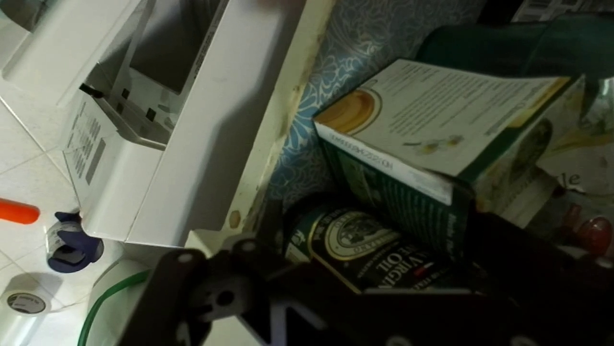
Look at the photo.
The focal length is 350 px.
Which is at less depth: the white box at (436,117) or pixel (205,154)?

Closer: the white box at (436,117)

Depth to the dark olive oil bottle at (364,242), please.

The camera is 18.3 centimeters from the dark olive oil bottle at (364,242).

how much farther is pixel (209,97) compared to pixel (386,85)

by 6.7 centimeters

How much depth separates pixel (223,265) from pixel (559,95)?

It's 4.2 centimeters deeper.

how far away is pixel (222,118) from the camera in this shot

Estimated at 28.5 centimeters.

Pixel (159,203) is how far from the camera?

27.8 centimeters or so.

